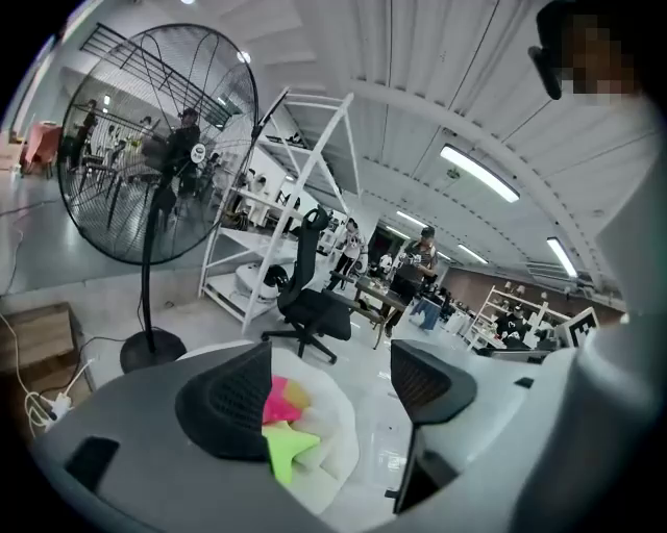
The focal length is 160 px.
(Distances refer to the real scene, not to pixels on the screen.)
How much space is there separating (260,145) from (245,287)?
1.242 meters

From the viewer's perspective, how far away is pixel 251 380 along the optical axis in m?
0.061

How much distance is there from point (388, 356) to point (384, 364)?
0.233 metres

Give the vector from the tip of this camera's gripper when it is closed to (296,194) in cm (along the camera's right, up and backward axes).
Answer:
(-27.8, 51.7, -84.4)

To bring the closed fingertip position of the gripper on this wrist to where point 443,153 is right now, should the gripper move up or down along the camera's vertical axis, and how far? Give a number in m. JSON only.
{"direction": "up", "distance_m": 1.510}

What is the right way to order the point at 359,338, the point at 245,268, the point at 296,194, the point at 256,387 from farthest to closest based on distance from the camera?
the point at 359,338
the point at 245,268
the point at 296,194
the point at 256,387

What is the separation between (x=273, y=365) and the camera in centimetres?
75.4

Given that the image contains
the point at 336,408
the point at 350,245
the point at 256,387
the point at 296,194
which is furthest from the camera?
the point at 350,245

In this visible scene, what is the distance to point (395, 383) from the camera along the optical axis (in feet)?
0.261

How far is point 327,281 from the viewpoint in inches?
146.21

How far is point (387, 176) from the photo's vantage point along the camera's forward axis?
376.0 cm

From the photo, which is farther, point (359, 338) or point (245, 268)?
point (359, 338)

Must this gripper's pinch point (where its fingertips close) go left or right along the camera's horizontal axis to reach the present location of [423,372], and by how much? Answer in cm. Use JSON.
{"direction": "right", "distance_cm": 3.1}

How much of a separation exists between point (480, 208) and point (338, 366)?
416.1cm

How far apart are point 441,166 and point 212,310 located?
153.48 inches

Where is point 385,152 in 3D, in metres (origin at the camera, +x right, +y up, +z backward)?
(0.975, 2.363, -2.812)

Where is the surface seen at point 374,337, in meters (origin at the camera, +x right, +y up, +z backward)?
(0.523, -1.045, -2.126)

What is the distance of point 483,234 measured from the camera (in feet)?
11.893

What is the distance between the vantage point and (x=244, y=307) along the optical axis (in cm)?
117.3

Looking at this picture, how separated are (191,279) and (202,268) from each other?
0.140 meters

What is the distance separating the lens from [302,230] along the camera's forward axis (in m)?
0.920

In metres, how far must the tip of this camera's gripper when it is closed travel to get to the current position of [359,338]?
2.036

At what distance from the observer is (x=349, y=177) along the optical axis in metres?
2.139

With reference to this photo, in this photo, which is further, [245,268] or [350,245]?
[350,245]

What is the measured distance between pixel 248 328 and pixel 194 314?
0.463m

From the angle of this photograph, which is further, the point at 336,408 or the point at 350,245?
the point at 350,245

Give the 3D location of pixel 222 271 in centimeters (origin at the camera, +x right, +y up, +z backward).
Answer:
(-118.7, -5.9, -141.0)
